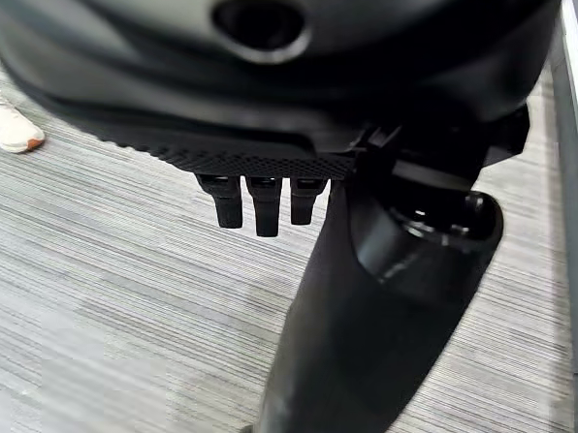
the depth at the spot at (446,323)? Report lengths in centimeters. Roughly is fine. 6
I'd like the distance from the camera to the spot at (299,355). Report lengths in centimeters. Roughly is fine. 8
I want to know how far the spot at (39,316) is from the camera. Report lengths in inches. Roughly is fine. 23
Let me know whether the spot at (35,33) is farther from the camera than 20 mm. Yep
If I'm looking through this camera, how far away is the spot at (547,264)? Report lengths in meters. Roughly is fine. 0.61
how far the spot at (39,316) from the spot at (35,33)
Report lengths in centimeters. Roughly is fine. 72
